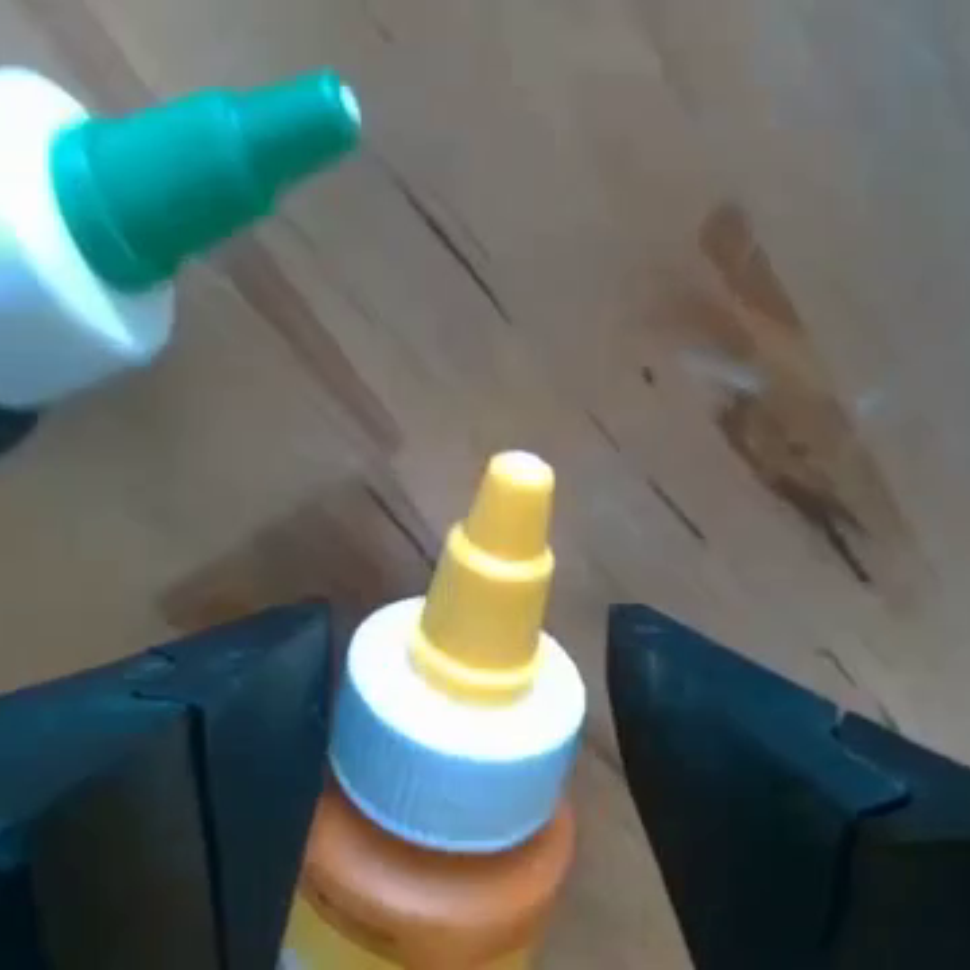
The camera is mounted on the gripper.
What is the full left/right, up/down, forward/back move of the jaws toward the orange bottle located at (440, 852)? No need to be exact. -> left: 0.01 meters, down: 0.01 meters, back: 0.02 meters
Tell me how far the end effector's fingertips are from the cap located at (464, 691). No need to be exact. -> 0.02 meters
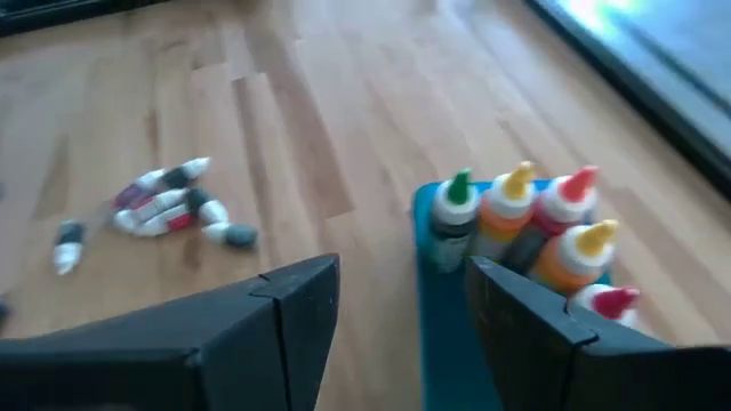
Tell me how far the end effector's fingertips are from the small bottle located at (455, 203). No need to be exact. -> 0.14 meters
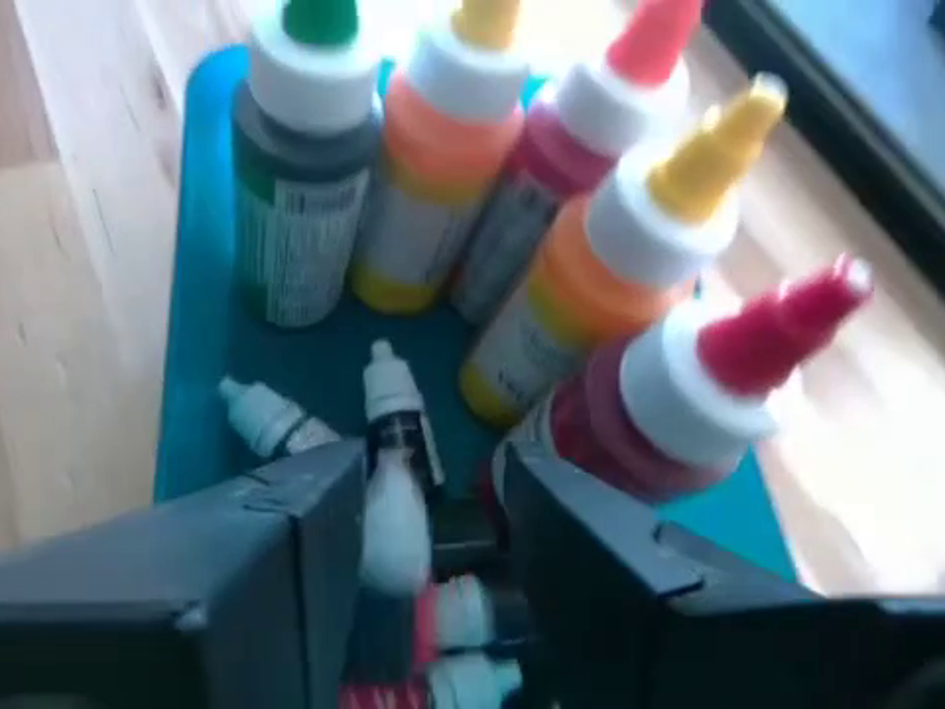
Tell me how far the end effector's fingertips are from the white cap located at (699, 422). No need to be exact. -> 0.05 meters
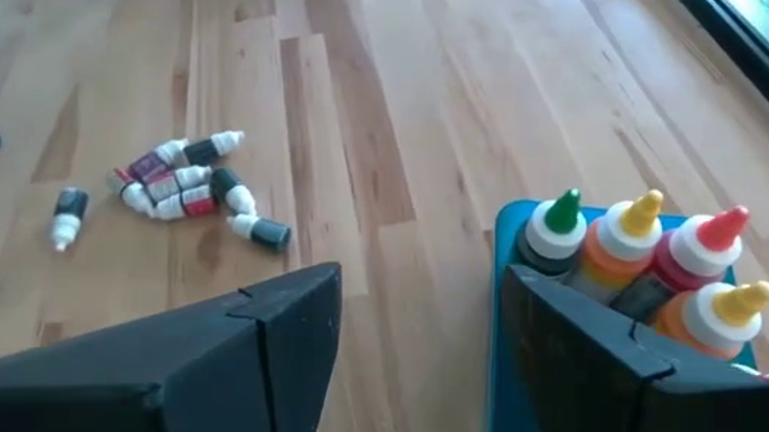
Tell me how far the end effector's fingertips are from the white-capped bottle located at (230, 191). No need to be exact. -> 0.28 meters
